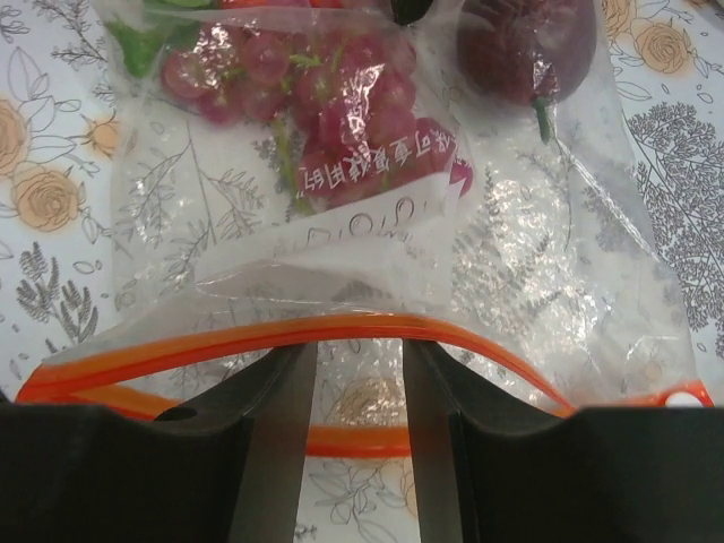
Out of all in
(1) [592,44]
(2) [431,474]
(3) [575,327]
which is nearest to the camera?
(2) [431,474]

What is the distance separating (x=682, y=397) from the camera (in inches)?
8.11

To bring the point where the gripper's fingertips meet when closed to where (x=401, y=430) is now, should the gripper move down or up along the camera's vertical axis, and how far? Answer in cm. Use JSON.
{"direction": "down", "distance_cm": 4.9}

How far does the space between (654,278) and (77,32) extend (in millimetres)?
296

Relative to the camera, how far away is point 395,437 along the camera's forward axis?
19.3 centimetres

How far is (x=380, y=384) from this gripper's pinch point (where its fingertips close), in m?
0.06

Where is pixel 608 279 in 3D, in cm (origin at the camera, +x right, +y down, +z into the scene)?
(11.8, 0.2, 21.1)

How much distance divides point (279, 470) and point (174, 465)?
4.5 centimetres

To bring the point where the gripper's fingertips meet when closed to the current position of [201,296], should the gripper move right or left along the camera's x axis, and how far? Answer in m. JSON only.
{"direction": "left", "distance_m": 0.067}

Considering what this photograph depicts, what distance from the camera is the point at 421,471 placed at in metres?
0.10

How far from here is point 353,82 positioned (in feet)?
0.60

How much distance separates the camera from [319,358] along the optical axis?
0.645 feet

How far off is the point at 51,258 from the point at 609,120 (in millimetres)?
270

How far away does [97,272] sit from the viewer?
193mm

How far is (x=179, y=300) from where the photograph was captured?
190mm

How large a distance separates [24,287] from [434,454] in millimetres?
193

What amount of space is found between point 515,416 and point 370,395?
0.426ft

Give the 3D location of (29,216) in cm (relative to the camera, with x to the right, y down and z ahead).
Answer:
(-14.6, -2.6, 19.3)

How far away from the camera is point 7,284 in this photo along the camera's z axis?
0.19 m

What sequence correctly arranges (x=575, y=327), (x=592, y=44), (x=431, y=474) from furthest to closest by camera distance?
(x=575, y=327), (x=592, y=44), (x=431, y=474)

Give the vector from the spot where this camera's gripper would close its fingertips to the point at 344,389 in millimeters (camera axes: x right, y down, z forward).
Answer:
(-7, 31, 47)

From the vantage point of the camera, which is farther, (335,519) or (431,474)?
(335,519)

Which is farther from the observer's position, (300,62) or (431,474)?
(300,62)

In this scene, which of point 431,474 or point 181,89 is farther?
point 181,89

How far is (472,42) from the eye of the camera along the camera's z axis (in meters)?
0.19

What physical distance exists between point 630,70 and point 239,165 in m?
0.20

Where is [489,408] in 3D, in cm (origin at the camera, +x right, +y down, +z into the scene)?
(2.2, 2.3, 7.7)
